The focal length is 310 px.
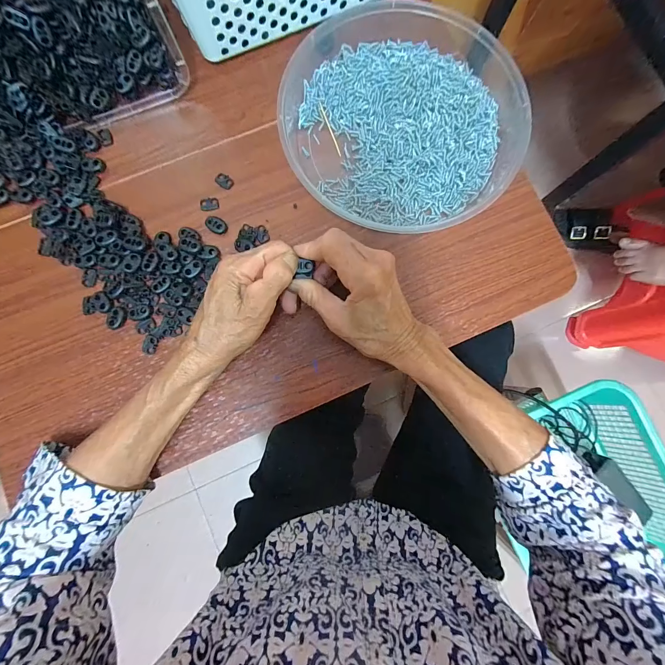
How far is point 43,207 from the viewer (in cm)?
32.1

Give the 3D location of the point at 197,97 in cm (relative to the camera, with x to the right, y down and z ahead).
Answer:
(-14.8, -25.9, 34.5)

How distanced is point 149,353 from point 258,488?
24.4cm

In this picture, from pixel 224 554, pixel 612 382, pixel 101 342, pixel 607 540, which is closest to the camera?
pixel 607 540

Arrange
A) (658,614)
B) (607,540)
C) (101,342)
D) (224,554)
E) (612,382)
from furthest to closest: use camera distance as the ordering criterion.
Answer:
(612,382) > (224,554) > (101,342) > (607,540) > (658,614)

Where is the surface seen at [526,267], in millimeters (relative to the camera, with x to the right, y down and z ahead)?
(198, -66, 319)

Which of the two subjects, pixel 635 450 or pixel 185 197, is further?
pixel 635 450

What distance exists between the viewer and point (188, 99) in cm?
34.4

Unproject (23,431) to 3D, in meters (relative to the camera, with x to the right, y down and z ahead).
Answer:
(-0.293, 0.094, 0.297)

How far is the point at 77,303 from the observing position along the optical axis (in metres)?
0.312

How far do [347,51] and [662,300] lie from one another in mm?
849

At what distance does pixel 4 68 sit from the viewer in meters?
0.309

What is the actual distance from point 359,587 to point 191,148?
46.4cm

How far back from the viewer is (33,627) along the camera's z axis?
0.199 meters

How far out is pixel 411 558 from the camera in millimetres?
334

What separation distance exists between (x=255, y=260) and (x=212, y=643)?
0.299 m

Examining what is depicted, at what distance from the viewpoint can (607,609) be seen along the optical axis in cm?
20.8

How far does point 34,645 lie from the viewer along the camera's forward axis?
194mm

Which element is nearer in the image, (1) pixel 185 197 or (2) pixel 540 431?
(2) pixel 540 431

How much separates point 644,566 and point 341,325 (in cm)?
27.0

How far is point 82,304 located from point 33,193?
135mm

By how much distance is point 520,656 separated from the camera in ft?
0.716

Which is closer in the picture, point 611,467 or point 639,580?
point 639,580
